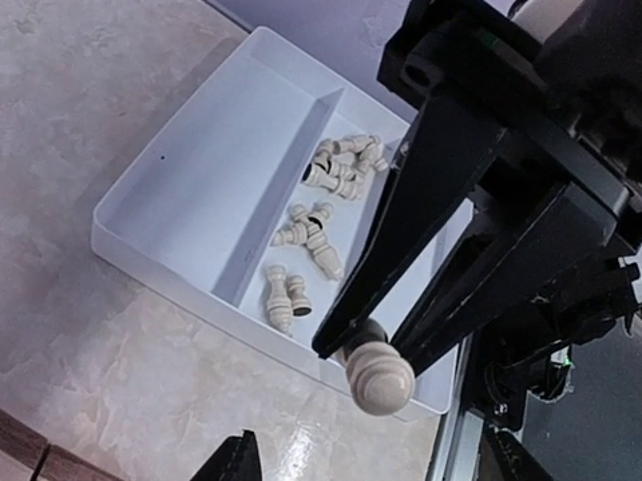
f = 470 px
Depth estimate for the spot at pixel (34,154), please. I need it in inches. About 11.1 in.
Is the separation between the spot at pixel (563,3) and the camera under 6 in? Yep.
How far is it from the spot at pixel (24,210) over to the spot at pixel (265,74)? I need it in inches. About 10.2 in.
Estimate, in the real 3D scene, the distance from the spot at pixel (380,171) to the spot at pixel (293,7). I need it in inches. About 9.1 in.
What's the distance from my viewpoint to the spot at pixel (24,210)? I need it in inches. About 10.3 in.
